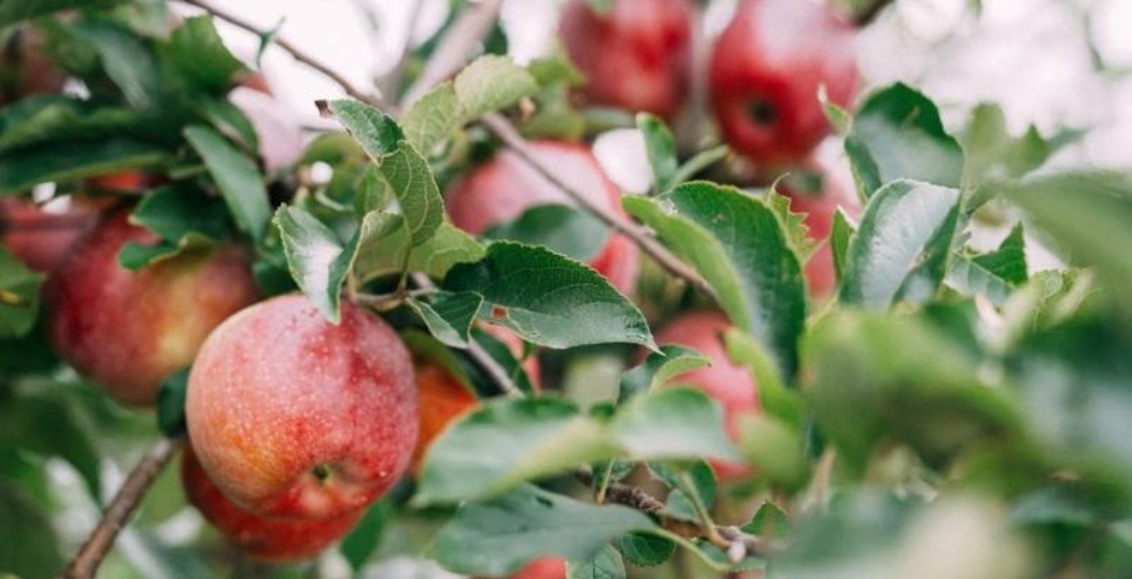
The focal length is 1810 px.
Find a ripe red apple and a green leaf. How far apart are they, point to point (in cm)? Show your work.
Ripe red apple: pixel (302, 408), depth ≈ 61.3 cm
Green leaf: pixel (529, 530), depth ≈ 50.5 cm
Offset across the image ≈ 8.4 cm
Depth offset = 61.3 - 50.5 = 10.8 cm
Straight-line distance = √(offset across the image² + depth offset²) = √(8.4² + 10.8²) = 13.7 cm
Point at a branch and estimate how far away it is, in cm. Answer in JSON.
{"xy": [596, 207], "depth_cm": 74.1}
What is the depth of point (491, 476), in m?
0.453
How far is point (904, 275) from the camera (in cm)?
52.0
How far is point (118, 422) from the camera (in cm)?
93.6
